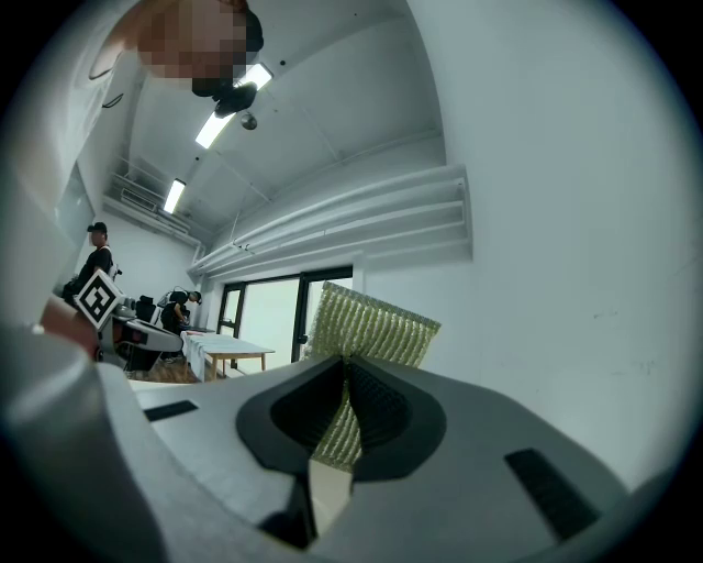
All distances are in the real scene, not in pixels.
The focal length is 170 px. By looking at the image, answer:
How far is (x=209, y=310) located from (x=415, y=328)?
4.216 metres

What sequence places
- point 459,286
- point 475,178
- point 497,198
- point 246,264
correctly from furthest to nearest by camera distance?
1. point 246,264
2. point 459,286
3. point 475,178
4. point 497,198

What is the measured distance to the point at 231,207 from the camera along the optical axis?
288.7 cm

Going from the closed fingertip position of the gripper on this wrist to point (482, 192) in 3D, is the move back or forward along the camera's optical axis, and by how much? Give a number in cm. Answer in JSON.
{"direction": "forward", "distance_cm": 56.3}

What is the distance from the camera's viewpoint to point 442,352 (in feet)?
3.401

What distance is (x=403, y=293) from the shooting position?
129.6cm

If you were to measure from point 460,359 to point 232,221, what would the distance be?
15.078 feet

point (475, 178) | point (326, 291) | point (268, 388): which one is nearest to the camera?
point (268, 388)

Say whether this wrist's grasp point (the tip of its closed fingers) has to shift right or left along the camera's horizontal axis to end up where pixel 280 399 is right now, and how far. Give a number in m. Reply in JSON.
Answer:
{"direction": "left", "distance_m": 0.022}

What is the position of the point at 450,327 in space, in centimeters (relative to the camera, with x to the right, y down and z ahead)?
(73.0, 36.4, 105.9)

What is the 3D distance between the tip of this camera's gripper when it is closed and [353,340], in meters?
0.017

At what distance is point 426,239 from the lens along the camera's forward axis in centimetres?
131.9

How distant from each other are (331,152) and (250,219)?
6.342ft

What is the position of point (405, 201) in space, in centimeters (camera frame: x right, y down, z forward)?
(42.8, -57.0, 116.2)

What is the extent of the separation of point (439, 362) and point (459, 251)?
0.858 meters

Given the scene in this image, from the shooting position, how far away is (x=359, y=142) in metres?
1.793

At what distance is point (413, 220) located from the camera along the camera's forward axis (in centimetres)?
139.9

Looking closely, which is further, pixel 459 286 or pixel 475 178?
pixel 459 286

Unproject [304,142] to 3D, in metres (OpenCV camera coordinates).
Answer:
(-0.596, -1.786, 1.810)

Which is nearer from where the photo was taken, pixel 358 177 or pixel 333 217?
pixel 333 217

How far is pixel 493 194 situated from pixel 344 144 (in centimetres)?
200.5

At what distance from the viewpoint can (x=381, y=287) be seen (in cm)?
139.7

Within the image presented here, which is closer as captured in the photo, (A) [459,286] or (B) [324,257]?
(A) [459,286]

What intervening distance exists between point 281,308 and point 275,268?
0.589 m

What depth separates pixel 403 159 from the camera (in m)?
1.537

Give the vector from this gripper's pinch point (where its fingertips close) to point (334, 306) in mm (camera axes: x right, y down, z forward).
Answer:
(-5, -30, 19)

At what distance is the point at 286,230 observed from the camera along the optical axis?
1.741m
